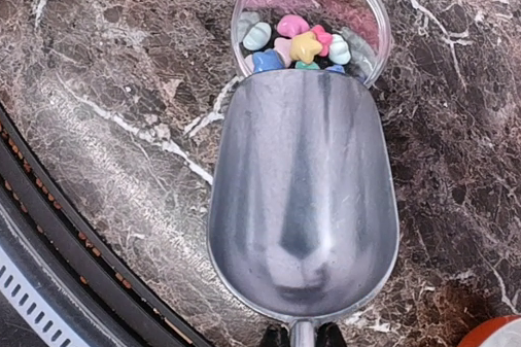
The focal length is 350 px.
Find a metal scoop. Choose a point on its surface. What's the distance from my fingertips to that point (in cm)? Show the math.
Where the fingertips would meet: pixel (301, 338), depth ≈ 9.4 cm
Metal scoop: pixel (311, 276), depth ≈ 9.0 cm
Forward = object depth − fingertip depth = 9.0 − 9.4 = -0.4 cm
Right of the fingertips ≈ 0.3 cm
Down from the fingertips ≈ -2.1 cm
Distance = √(forward² + right² + down²) = √((-0.4)² + 0.3² + (-2.1)²) = 2.2 cm
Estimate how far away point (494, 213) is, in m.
0.29
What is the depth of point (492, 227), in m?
0.29
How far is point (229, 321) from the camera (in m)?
0.26
